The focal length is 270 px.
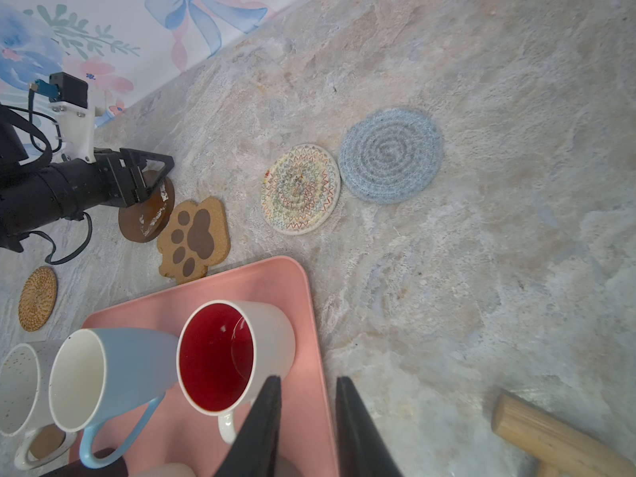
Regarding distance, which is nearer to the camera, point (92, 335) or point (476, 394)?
point (476, 394)

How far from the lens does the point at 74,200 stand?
0.32 metres

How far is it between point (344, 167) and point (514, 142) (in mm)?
164

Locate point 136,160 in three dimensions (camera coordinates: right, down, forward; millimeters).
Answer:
(-253, -101, 365)

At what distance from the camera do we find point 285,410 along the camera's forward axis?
27.5cm

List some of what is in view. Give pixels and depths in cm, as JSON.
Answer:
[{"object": "brown round coaster", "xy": [133, 225], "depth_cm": 41.6}]

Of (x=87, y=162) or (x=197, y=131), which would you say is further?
(x=197, y=131)

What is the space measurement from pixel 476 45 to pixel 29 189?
1.640ft

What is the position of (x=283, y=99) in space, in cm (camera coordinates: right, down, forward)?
(-5.0, -18.2, 37.5)

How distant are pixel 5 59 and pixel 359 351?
670mm

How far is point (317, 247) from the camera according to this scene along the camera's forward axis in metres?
0.31

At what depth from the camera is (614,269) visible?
8.55 inches

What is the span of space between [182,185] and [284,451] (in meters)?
0.36

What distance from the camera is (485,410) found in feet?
0.73

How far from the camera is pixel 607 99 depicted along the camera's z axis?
0.24 metres

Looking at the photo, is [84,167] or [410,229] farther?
[84,167]

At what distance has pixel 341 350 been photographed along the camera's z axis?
0.27 m

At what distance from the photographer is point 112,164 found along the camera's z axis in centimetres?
33.4
